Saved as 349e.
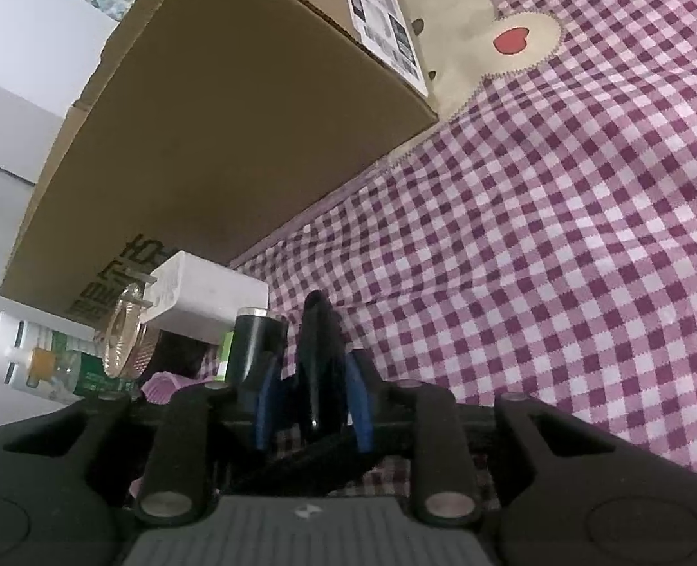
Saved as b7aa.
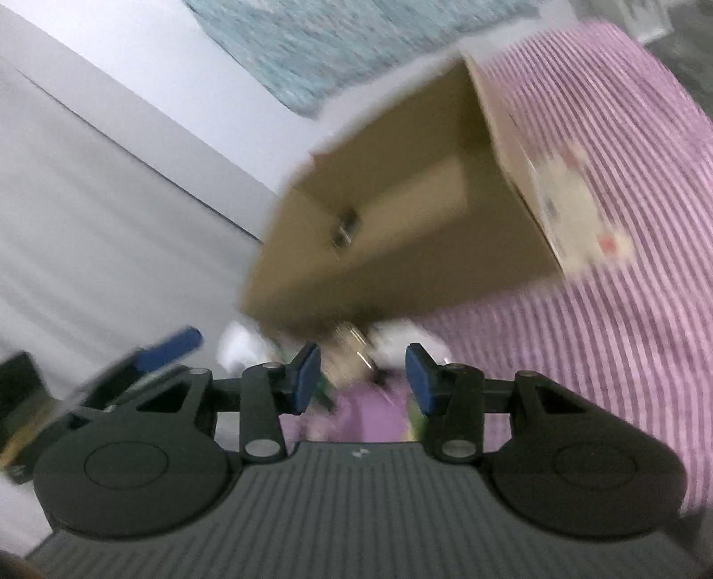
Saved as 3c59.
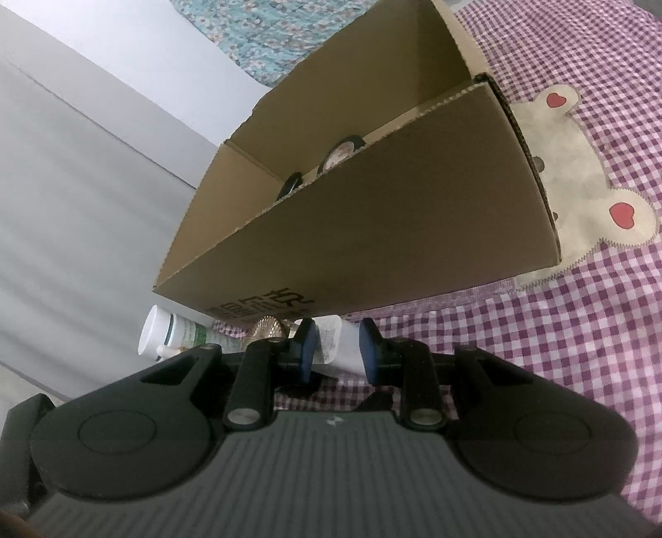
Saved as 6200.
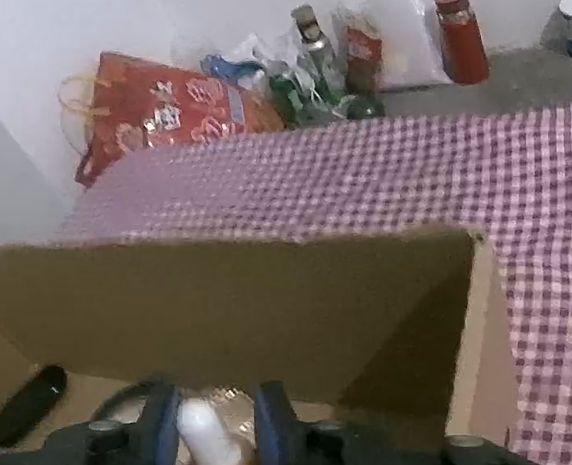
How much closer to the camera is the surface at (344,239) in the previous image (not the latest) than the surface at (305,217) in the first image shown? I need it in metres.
0.065
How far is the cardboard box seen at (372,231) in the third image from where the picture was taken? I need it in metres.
0.160
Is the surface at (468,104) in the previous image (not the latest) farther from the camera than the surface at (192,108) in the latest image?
no
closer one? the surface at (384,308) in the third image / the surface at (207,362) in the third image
surface at (207,362) in the third image
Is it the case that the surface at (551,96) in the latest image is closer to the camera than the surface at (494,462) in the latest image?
no
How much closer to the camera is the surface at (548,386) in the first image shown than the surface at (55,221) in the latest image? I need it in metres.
1.034
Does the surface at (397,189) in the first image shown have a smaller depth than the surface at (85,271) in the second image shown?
yes
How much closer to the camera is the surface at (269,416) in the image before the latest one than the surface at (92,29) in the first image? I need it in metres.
1.113
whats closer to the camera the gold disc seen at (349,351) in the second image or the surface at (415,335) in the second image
surface at (415,335) in the second image
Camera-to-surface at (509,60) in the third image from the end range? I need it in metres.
0.418
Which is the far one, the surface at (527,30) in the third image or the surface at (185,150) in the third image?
surface at (185,150) in the third image
